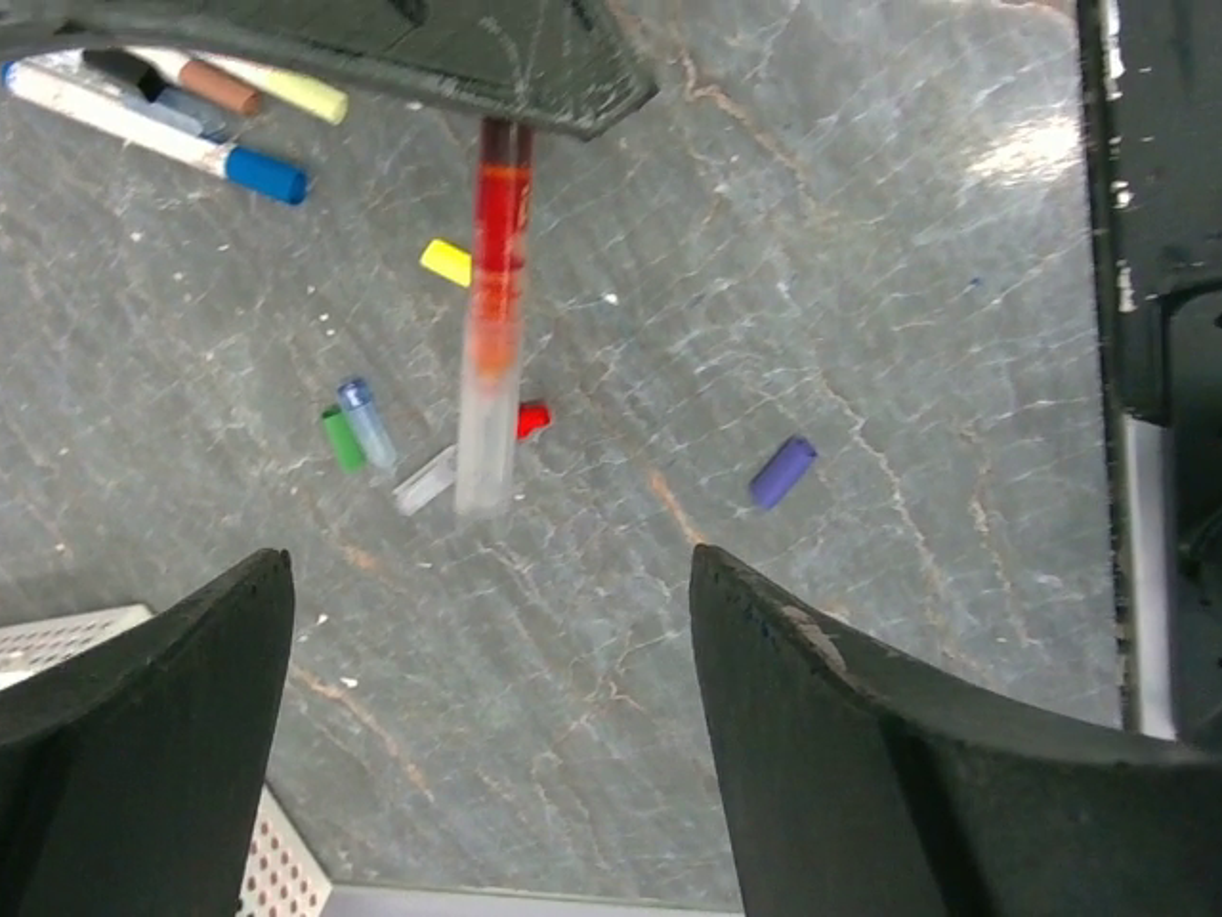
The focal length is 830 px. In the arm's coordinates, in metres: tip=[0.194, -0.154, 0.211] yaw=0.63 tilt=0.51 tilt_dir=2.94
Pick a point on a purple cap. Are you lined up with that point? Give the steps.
Purple cap: at (787, 467)
Spot straight below the gripper: (679, 264)
Offset right in the picture ≈ 0.051 m
Offset up in the picture ≈ -0.076 m
Picture right, in the arm's axes = (cos(yaw), sin(yaw)) = (cos(0.63), sin(0.63)) = (0.808, 0.589)
Picture up, in the arm's axes = (-sin(yaw), cos(yaw)) = (-0.589, 0.808)
Move = offset right × picture right + offset up × picture up = 0.051 × (0.808, 0.589) + (-0.076) × (-0.589, 0.808) = (0.086, -0.031) m
New position = tip + move = (0.194, -0.154) + (0.086, -0.031) = (0.280, -0.185) m
Distance to move = √(0.086² + (-0.031)²) = 0.091 m
Lined up (within 0.02 m)? 0.091 ≥ 0.02, so no
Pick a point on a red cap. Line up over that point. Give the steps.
Red cap: at (535, 411)
Spot straight below the gripper: (679, 264)
Offset right in the picture ≈ -0.055 m
Offset up in the picture ≈ -0.067 m
Picture right, in the arm's axes = (cos(yaw), sin(yaw)) = (cos(0.63), sin(0.63)) = (0.808, 0.589)
Picture up, in the arm's axes = (-sin(yaw), cos(yaw)) = (-0.589, 0.808)
Move = offset right × picture right + offset up × picture up = -0.055 × (0.808, 0.589) + (-0.067) × (-0.589, 0.808) = (-0.005, -0.087) m
New position = tip + move = (0.194, -0.154) + (-0.005, -0.087) = (0.189, -0.241) m
Distance to move = √((-0.005)² + (-0.087)²) = 0.087 m
Lined up already (within 0.02 m)? 0.087 ≥ 0.02, so no
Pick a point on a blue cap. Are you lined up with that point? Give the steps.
Blue cap: at (270, 176)
Spot straight below the gripper: (679, 264)
Offset right in the picture ≈ -0.166 m
Offset up in the picture ≈ 0.027 m
Picture right, in the arm's axes = (cos(yaw), sin(yaw)) = (cos(0.63), sin(0.63)) = (0.808, 0.589)
Picture up, in the arm's axes = (-sin(yaw), cos(yaw)) = (-0.589, 0.808)
Move = offset right × picture right + offset up × picture up = -0.166 × (0.808, 0.589) + 0.027 × (-0.589, 0.808) = (-0.150, -0.076) m
New position = tip + move = (0.194, -0.154) + (-0.150, -0.076) = (0.044, -0.230) m
Distance to move = √((-0.150)² + (-0.076)²) = 0.168 m
Lined up (within 0.02 m)? 0.168 ≥ 0.02, so no
